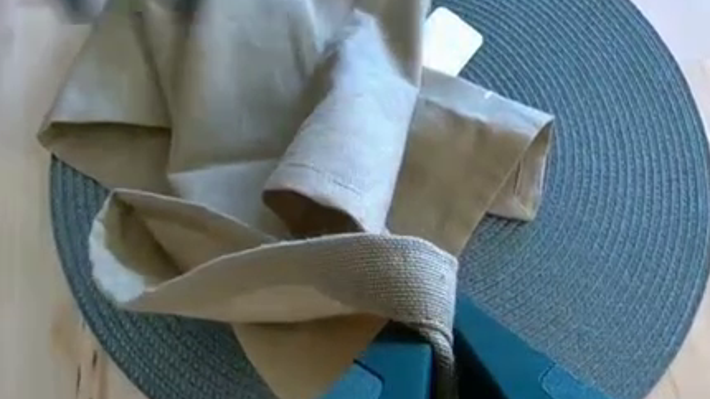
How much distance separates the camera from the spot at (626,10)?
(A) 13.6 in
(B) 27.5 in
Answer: A
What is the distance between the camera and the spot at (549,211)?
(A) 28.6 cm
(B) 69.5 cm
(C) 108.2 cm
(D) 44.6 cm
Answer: A
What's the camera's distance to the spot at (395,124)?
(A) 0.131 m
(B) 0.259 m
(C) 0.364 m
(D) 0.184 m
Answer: B
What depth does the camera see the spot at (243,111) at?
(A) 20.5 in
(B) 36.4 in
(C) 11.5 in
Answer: C
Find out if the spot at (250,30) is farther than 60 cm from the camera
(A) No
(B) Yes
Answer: A
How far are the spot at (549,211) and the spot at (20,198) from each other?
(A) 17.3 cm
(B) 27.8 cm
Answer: B
